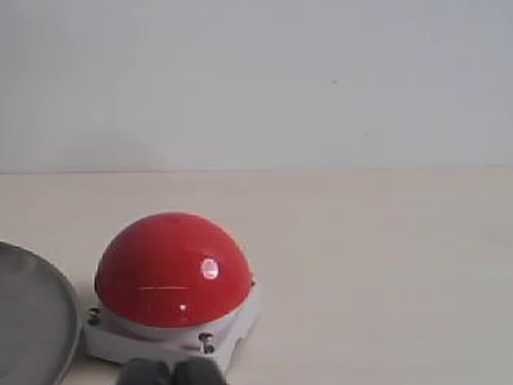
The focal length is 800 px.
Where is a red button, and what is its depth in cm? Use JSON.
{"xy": [171, 271], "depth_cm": 45.0}
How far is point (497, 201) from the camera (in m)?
0.65
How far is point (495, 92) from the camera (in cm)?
67.3
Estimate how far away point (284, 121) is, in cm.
70.0
